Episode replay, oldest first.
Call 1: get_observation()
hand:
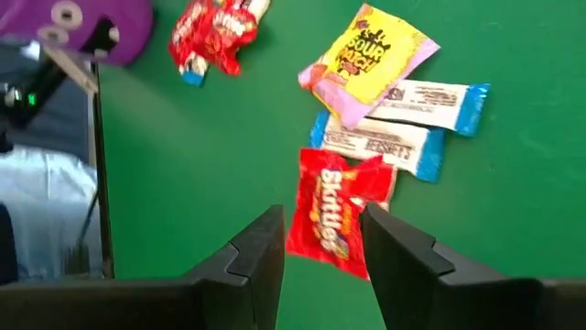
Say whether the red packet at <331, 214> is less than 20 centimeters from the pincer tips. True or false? true
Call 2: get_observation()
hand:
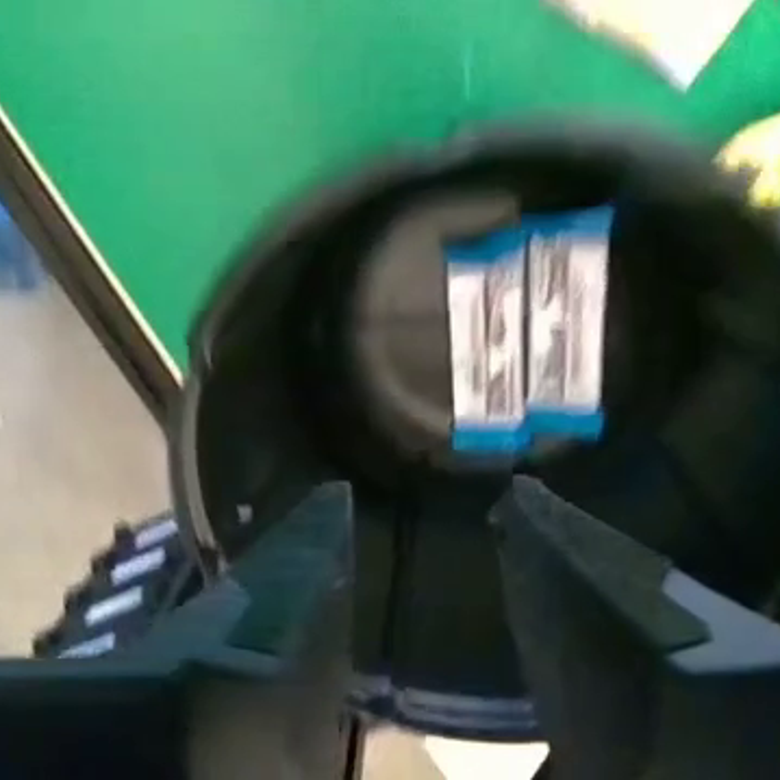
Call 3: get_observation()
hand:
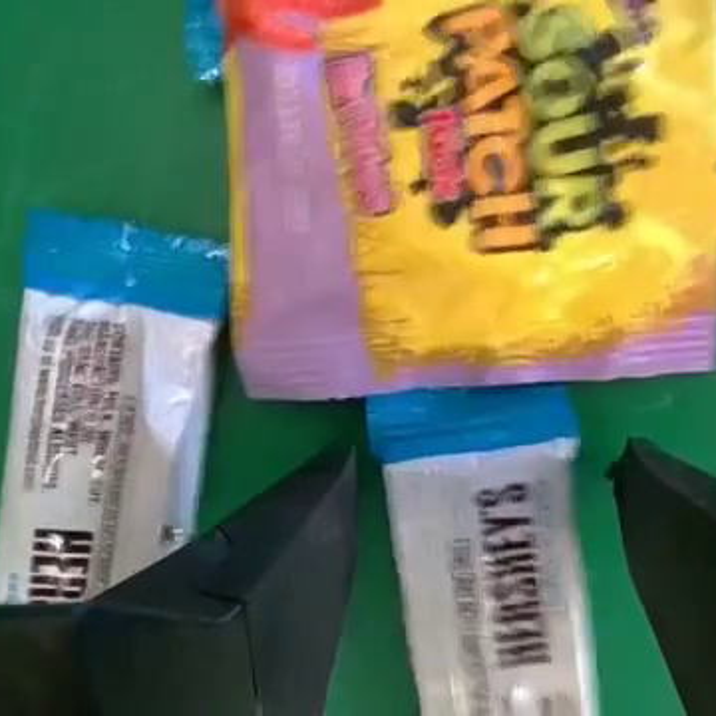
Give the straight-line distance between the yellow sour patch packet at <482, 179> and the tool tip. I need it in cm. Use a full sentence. The yellow sour patch packet at <482, 179> is located 4.7 centimeters from the end effector's fingertips.
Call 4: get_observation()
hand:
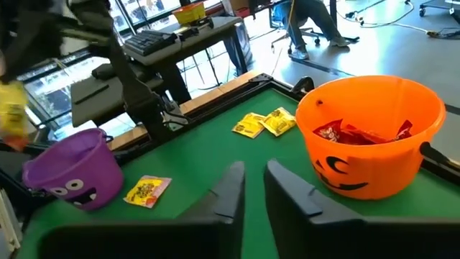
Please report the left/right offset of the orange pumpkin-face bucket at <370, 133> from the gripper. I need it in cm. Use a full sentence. Lining my fingers up with the orange pumpkin-face bucket at <370, 133> takes a sideways move of 21.7 centimeters right.
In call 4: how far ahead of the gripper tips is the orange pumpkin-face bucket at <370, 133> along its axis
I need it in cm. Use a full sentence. Looking down the gripper's axis, the fingertips are behind the orange pumpkin-face bucket at <370, 133> by 26.5 centimeters.
